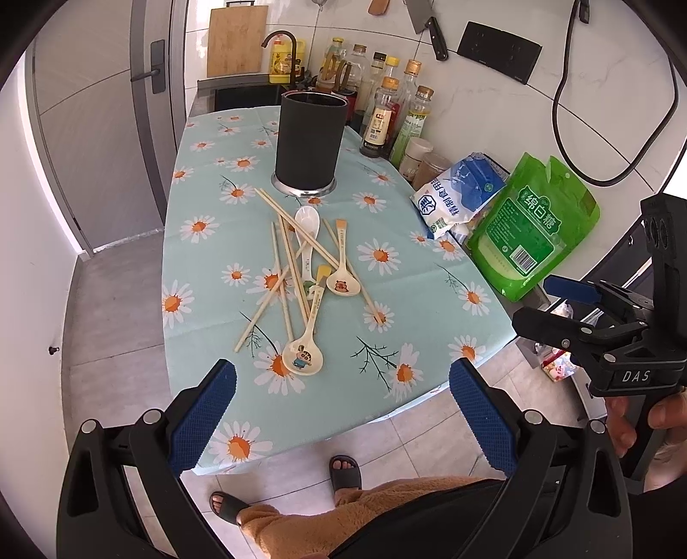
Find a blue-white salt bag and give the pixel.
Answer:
(462, 196)

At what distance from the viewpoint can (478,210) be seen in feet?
1.295

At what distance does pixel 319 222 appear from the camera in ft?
1.215

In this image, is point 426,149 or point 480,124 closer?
point 480,124

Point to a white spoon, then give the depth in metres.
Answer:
(308, 224), 0.369 metres

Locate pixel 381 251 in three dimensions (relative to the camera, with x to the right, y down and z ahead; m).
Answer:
(0.055, -0.054, 0.392)

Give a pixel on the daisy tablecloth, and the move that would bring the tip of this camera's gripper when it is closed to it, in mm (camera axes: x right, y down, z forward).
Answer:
(206, 258), offset (-187, -74, 192)

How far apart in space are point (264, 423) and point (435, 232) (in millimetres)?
388

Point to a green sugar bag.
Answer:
[533, 228]

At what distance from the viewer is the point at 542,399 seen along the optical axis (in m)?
1.239

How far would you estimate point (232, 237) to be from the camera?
351mm

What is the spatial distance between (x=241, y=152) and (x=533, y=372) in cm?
187.9

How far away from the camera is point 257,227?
37.2 cm

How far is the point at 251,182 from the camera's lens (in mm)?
435

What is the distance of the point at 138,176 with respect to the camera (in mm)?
1035

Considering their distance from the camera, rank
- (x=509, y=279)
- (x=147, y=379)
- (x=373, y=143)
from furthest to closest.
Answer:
(x=147, y=379) > (x=373, y=143) > (x=509, y=279)

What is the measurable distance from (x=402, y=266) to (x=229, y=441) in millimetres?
317

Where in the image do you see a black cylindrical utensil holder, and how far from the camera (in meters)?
(310,140), 0.354 meters

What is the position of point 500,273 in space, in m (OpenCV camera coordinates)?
(0.256, -0.024, 0.385)

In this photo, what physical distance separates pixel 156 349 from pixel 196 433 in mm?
1303

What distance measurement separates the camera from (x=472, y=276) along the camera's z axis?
0.403 m

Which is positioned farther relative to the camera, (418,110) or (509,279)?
(418,110)
